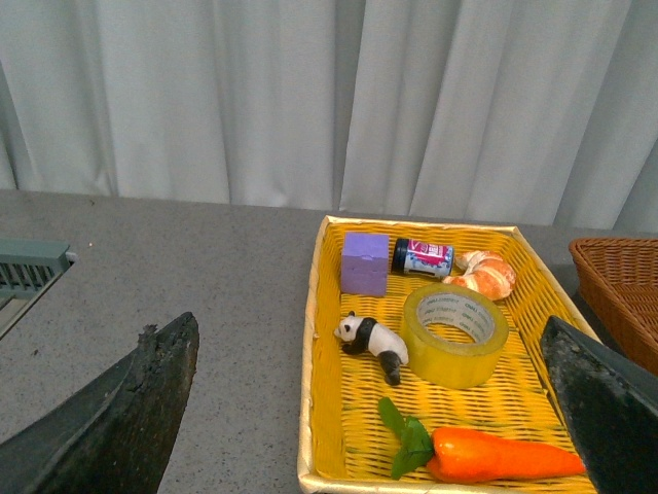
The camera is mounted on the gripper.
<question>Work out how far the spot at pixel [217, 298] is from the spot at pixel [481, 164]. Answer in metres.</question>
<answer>0.485 m.</answer>
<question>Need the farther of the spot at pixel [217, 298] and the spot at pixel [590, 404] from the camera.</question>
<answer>The spot at pixel [217, 298].</answer>
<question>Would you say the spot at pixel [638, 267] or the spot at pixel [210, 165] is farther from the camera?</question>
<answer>The spot at pixel [210, 165].</answer>
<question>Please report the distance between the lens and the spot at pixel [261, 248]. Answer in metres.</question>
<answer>0.628 m.</answer>
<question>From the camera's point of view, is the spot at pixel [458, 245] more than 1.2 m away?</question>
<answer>No.</answer>
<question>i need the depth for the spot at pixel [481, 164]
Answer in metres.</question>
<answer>0.695 m.</answer>
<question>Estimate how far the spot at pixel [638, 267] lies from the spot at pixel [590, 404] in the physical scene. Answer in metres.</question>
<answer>0.630 m.</answer>
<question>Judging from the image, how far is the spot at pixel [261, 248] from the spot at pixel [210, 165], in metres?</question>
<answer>0.189 m.</answer>
